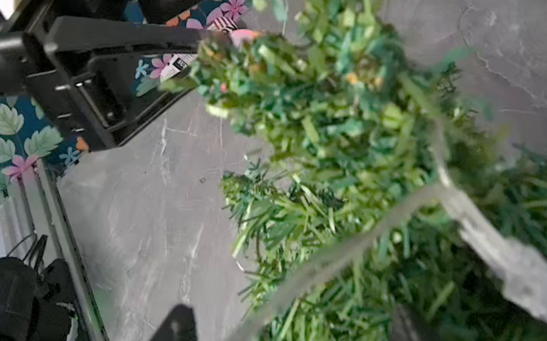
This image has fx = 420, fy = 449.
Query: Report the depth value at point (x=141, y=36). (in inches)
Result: roughly 7.9 in
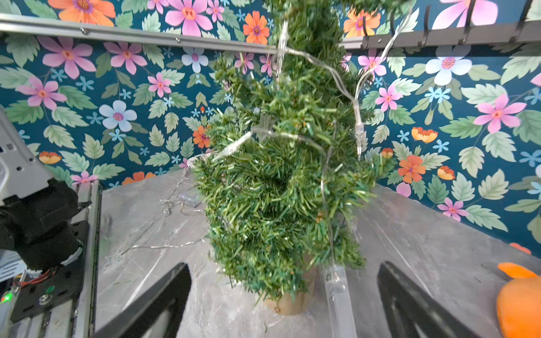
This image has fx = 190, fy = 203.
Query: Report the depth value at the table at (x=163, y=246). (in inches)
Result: roughly 15.8 in
